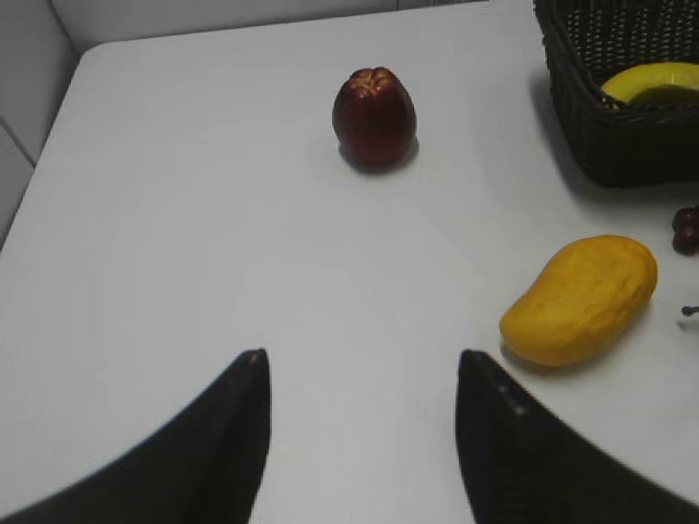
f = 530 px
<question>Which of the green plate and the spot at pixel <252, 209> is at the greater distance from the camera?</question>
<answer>I can't see the green plate here.</answer>
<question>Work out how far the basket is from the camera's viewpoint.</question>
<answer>Roughly 40.2 cm.</answer>
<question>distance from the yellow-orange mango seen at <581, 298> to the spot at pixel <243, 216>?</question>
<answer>Approximately 27.8 cm.</answer>
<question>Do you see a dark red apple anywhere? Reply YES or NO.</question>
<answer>YES</answer>
